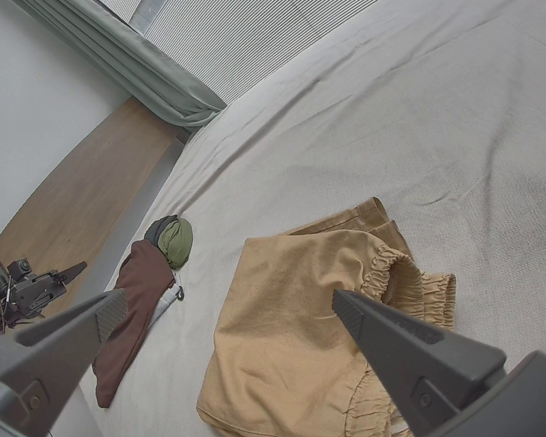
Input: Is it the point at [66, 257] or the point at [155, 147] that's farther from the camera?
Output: the point at [155, 147]
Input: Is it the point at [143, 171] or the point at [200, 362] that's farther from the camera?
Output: the point at [143, 171]
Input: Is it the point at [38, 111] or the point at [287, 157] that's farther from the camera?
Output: the point at [38, 111]
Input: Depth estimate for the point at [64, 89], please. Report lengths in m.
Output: 0.732m
